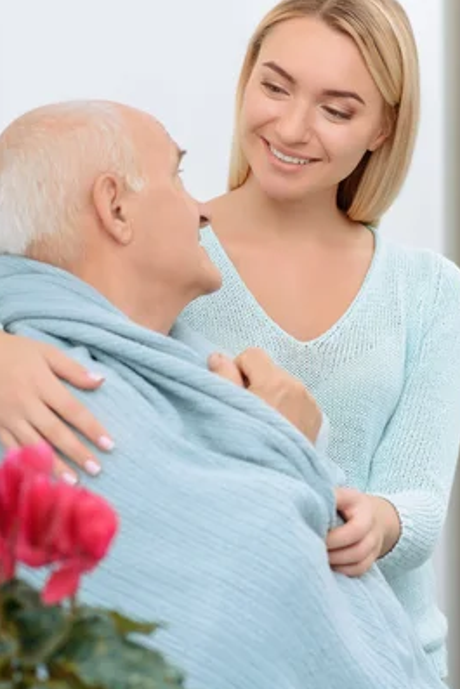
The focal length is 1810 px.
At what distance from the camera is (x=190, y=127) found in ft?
8.71

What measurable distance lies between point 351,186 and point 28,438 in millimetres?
874

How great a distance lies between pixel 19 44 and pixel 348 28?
0.43 meters

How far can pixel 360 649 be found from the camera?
1.81 m

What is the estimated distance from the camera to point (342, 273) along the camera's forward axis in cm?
246

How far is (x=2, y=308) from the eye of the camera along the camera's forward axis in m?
1.87

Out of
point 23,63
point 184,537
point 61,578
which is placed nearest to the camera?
point 61,578

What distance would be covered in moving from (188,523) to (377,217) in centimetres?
89

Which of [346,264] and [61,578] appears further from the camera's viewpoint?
[346,264]

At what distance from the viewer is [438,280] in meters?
2.46

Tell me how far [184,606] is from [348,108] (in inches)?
33.4

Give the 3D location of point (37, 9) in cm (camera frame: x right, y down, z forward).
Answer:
(-23, -39, 216)

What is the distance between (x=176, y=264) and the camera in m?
1.90

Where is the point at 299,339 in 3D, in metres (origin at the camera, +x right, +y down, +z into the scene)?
(0.09, -0.01, 2.40)

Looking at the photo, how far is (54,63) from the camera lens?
2.21 meters

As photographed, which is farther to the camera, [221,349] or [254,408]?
[221,349]

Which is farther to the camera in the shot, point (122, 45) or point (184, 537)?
point (122, 45)

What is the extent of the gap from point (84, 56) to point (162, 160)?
41 centimetres

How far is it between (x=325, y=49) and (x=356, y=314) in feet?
1.16

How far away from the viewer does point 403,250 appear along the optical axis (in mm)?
2506

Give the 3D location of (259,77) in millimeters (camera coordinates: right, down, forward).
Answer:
(38, -342, 2337)

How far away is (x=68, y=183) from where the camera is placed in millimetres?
1868

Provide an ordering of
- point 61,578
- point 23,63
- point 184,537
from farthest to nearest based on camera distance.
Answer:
point 23,63, point 184,537, point 61,578
